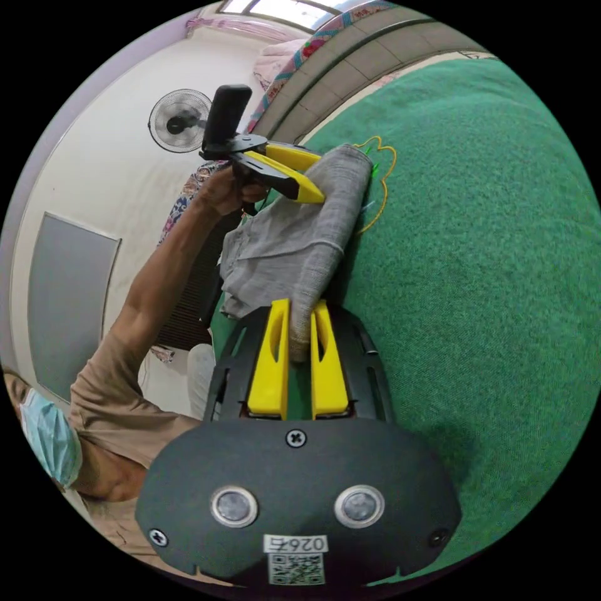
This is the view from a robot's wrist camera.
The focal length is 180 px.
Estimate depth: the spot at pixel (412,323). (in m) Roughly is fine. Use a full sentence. The range from the camera to the spot at pixel (412,323) is 0.10 m.
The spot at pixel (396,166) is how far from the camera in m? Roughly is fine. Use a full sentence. The spot at pixel (396,166) appears at a camera distance of 0.13 m.
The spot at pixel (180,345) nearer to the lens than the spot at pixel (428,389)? No.
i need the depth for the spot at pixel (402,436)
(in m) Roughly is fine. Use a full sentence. From the viewpoint of this photo, the spot at pixel (402,436) is 0.04 m away.
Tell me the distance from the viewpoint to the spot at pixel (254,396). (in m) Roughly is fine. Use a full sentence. The spot at pixel (254,396) has a depth from the camera of 0.06 m.
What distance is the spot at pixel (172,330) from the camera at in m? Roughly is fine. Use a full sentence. The camera is separated from the spot at pixel (172,330) by 1.18 m.
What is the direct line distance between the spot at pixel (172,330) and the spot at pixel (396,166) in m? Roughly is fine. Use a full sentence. The distance from the spot at pixel (172,330) to the spot at pixel (396,166) is 1.60 m.
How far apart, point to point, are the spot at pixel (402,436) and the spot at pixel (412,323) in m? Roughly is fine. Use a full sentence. The real-world distance between the spot at pixel (402,436) and the spot at pixel (412,323) is approximately 0.07 m.
